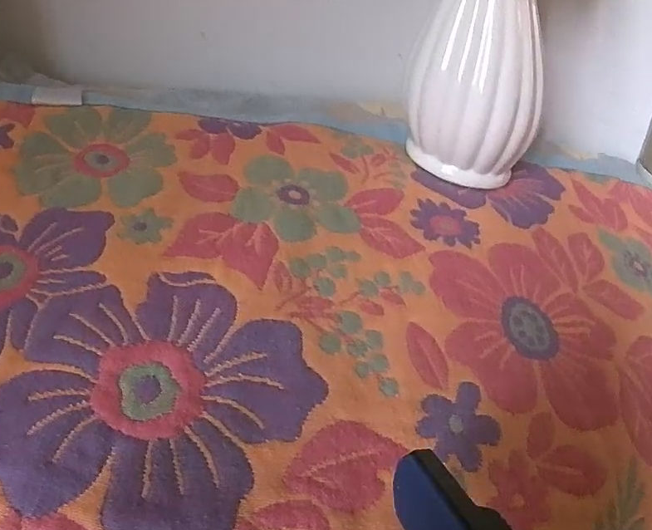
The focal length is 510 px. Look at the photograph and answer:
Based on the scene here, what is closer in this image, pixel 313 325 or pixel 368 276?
pixel 313 325

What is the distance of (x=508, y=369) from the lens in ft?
0.652

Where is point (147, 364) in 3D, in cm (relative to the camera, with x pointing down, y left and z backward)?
(3.5, 6.2, -16.9)

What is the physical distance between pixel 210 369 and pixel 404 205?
15.4 centimetres

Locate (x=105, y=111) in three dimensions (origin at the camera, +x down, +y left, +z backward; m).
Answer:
(-0.105, 0.140, -0.305)

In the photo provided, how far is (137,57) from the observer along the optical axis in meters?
0.369

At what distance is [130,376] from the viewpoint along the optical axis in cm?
16.4

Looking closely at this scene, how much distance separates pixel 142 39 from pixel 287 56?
0.116m

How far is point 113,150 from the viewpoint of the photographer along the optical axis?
28.1cm

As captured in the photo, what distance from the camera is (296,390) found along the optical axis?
0.172 metres

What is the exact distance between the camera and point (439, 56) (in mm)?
274

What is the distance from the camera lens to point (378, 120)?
37.0 centimetres

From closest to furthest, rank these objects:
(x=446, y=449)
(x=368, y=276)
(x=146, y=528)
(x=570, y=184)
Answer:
(x=146, y=528) → (x=446, y=449) → (x=368, y=276) → (x=570, y=184)

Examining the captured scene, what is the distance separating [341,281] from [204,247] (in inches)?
2.48

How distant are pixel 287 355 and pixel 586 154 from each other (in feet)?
1.216

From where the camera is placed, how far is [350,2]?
1.171ft

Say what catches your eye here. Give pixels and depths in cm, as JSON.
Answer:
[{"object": "vase", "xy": [474, 69], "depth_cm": 26.7}]

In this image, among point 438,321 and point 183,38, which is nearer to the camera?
point 438,321
